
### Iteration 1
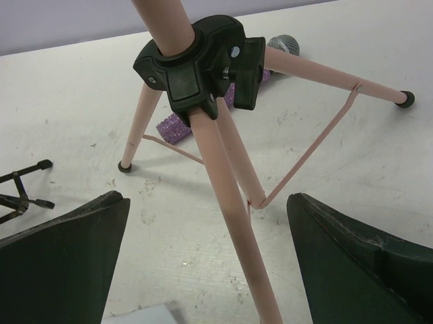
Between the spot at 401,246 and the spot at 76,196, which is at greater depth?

spot at 76,196


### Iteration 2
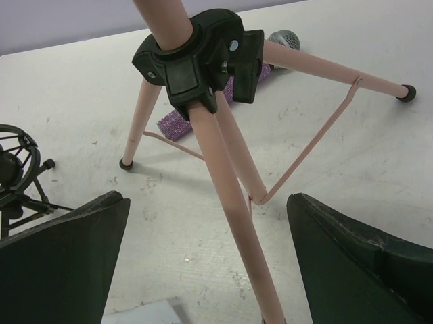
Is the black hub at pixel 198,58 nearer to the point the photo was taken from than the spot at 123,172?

yes


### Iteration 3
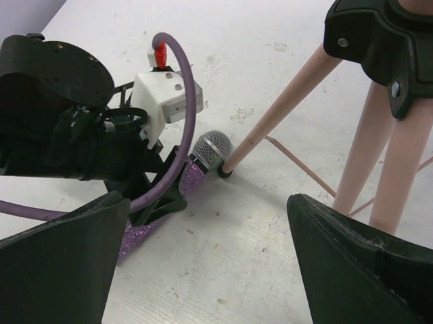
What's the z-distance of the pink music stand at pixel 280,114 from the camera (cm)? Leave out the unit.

20.6

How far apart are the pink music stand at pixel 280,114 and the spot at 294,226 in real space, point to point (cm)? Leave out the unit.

9.2

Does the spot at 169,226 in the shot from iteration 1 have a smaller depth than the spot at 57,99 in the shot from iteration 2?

yes

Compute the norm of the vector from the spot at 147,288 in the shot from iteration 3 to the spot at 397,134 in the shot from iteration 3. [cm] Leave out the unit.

35.9

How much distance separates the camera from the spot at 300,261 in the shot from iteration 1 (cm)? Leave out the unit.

13.2

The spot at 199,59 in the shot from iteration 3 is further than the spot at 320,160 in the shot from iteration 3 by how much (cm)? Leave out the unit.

13.6

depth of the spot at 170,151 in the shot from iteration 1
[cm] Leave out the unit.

44.5

